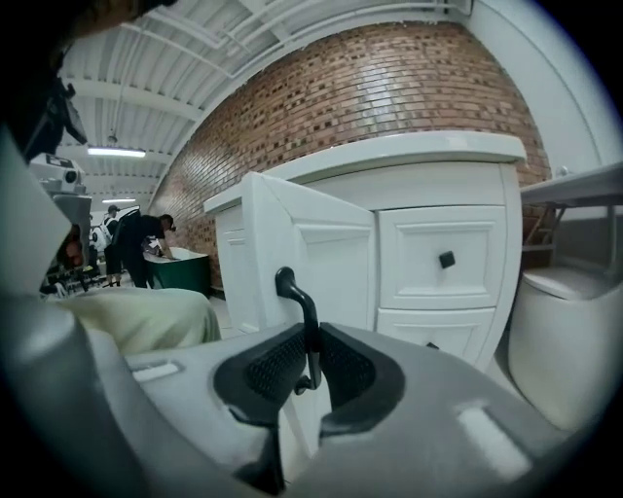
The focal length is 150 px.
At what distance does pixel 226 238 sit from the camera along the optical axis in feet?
1.801

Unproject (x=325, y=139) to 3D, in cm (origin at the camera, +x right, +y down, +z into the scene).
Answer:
(8.6, -66.5, 78.9)

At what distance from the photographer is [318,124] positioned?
793 millimetres

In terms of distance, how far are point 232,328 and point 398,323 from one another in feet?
3.647

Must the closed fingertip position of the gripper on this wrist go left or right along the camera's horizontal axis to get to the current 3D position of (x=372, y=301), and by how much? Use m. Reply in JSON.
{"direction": "right", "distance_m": 0.147}

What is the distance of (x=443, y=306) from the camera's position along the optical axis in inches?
9.74

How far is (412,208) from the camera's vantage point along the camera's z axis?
0.874ft

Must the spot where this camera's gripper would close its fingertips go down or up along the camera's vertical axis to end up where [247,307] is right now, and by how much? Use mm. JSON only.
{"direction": "down", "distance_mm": 196}

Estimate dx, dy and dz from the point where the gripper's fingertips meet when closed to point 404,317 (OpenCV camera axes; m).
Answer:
(0.223, 0.114, 0.182)

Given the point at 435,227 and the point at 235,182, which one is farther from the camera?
the point at 235,182

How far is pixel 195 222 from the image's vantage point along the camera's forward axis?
1.636m

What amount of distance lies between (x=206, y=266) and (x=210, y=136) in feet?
5.363

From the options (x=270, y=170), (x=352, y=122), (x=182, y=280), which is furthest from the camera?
(x=182, y=280)

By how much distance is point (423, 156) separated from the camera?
0.221m

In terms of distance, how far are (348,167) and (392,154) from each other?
9.6cm

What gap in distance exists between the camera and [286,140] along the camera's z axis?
2.977 feet

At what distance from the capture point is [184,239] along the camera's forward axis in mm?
1887

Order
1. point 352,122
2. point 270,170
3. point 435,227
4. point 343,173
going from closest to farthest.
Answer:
point 435,227
point 343,173
point 270,170
point 352,122

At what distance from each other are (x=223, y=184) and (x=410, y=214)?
158.4 centimetres

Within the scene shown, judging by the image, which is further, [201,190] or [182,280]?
[201,190]

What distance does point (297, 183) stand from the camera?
1.213 feet

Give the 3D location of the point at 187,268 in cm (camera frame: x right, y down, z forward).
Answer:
(-126.1, 23.0, 121.2)

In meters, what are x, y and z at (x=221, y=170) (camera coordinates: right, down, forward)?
(-0.938, -0.787, 1.278)

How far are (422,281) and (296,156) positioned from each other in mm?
985

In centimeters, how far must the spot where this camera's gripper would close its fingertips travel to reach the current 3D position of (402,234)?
27.6

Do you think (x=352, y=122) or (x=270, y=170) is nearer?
(x=270, y=170)

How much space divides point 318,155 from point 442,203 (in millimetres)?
288
